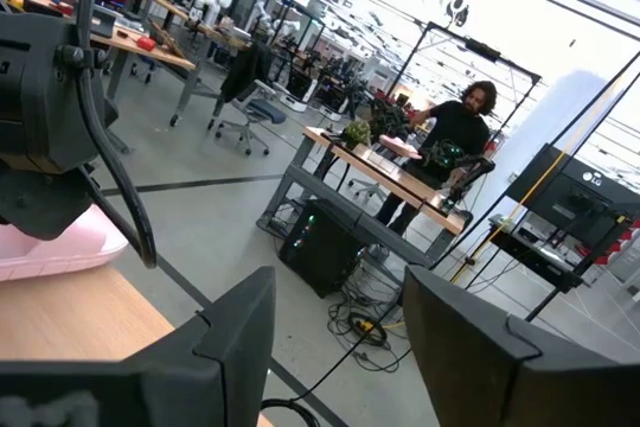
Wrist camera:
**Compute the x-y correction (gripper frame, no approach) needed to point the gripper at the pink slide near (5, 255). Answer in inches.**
11in to the left, then 4in down

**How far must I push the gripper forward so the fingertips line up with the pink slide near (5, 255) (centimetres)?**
20cm

